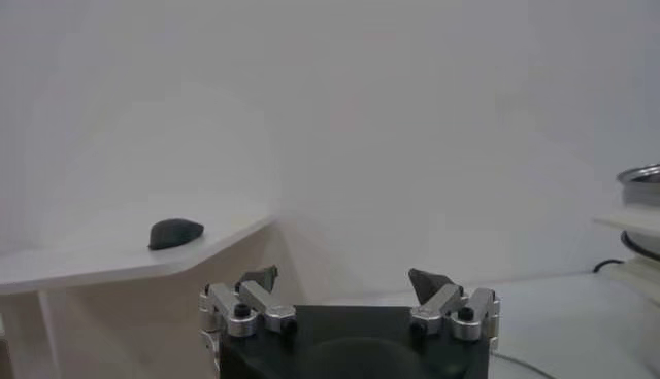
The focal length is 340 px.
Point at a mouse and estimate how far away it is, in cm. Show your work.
Pixel: (174, 232)
Edge pixels: (150, 237), (203, 228)
Span in the image = sqrt((203 - 150)^2 + (237 - 228)^2) = 54 px
True span ≈ 8.2 cm
Distance = focal length * true span / span in the image = 340 * 8.2 / 54 = 51.6 cm
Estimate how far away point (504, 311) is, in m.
0.567
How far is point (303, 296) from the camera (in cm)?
75.3
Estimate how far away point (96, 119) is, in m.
0.754
